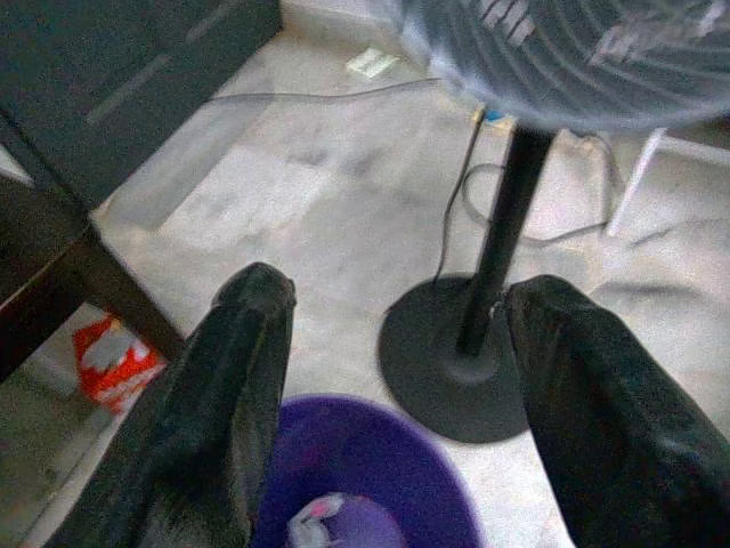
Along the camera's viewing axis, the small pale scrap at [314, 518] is 0.59 m out.
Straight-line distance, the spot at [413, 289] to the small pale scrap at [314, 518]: 0.38 m.
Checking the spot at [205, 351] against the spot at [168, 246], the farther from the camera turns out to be the spot at [168, 246].
